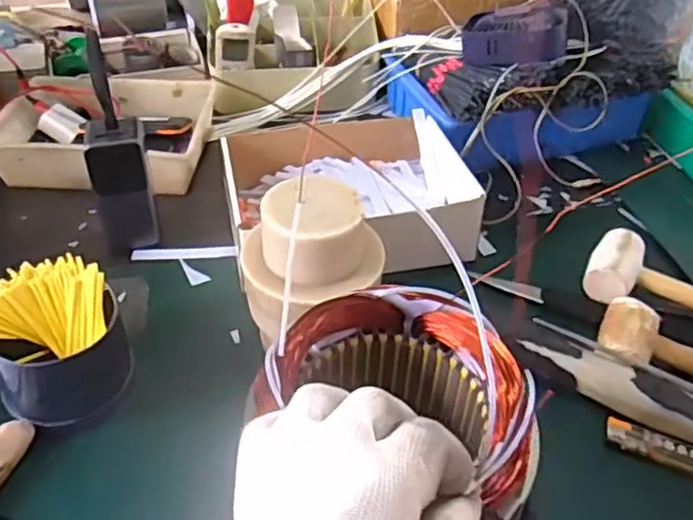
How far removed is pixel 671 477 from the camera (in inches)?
20.54

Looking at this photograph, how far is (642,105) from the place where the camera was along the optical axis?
0.819 metres

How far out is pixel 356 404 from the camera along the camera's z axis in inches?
10.72

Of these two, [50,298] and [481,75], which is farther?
[481,75]

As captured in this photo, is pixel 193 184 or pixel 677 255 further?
pixel 193 184

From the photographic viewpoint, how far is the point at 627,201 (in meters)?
0.763

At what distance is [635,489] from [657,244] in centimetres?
27.5

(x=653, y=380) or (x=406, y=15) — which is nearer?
(x=653, y=380)

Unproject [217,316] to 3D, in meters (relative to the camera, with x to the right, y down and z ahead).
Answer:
(-0.121, 0.052, 0.634)

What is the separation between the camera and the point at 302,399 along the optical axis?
11.13 inches

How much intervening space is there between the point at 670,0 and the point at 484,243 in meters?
0.396

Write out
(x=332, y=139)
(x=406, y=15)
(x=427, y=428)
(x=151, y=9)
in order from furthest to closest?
1. (x=151, y=9)
2. (x=406, y=15)
3. (x=332, y=139)
4. (x=427, y=428)

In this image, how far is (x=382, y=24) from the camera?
3.020 feet

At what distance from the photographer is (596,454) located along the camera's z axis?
541 millimetres

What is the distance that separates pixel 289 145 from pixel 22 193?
312mm

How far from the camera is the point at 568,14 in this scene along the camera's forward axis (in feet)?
2.551

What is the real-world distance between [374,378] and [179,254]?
13.21 inches

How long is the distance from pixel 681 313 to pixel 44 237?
639 millimetres

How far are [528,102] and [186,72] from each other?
1.588 feet

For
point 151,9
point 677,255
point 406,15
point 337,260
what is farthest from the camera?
point 151,9

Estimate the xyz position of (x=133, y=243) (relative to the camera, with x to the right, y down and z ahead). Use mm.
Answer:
(-220, -18, 687)

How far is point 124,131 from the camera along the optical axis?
63.1cm

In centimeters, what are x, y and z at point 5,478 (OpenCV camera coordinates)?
(-24.3, 15.5, 48.7)
